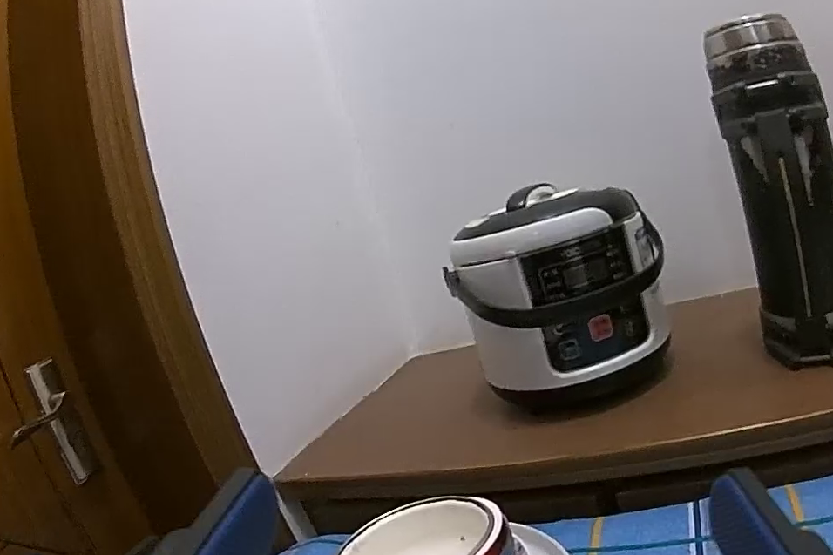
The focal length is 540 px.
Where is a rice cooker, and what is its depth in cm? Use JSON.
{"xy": [563, 303], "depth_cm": 47.6}
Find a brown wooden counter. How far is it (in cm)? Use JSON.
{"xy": [680, 425], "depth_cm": 43.4}
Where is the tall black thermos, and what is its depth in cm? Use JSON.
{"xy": [789, 199], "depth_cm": 38.9}
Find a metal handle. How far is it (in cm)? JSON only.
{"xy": [57, 421], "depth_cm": 48.8}
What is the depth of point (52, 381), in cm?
49.4
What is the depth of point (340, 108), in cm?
82.7
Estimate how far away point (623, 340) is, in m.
0.496
